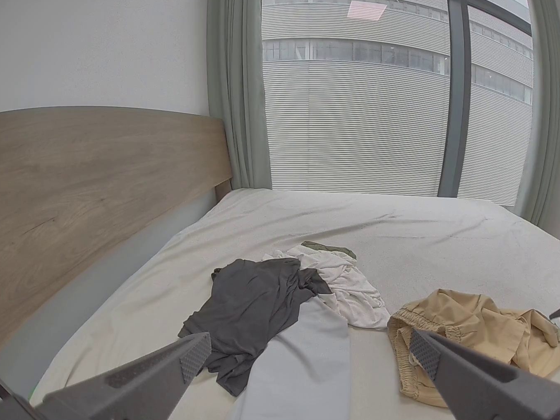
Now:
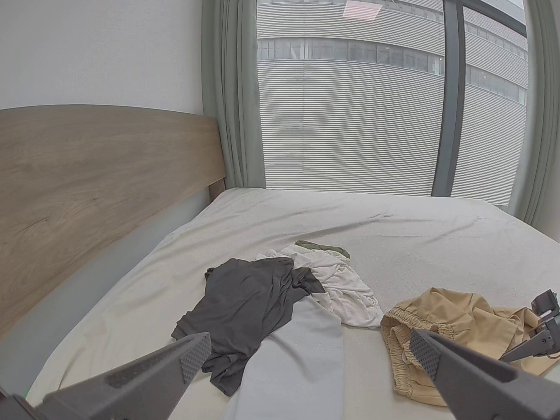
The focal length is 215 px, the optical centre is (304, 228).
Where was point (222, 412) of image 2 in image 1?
[228, 413]
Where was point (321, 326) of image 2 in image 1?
[328, 327]
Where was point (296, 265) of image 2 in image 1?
[302, 265]
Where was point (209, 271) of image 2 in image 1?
[216, 271]
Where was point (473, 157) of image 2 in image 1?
[480, 157]
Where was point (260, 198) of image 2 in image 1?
[266, 199]
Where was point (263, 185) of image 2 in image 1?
[269, 186]
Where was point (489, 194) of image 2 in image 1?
[495, 194]
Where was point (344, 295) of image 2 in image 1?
[351, 296]
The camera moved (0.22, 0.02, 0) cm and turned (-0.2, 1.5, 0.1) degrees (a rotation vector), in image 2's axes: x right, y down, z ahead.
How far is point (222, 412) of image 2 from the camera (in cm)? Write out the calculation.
Match in image 1: (228, 413)
Lens distortion: too large to triangulate
Depth by eye ≈ 23.8 cm
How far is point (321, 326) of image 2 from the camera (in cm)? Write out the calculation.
Match in image 1: (328, 327)
Lens distortion: too large to triangulate
Depth by eye ≈ 40.0 cm
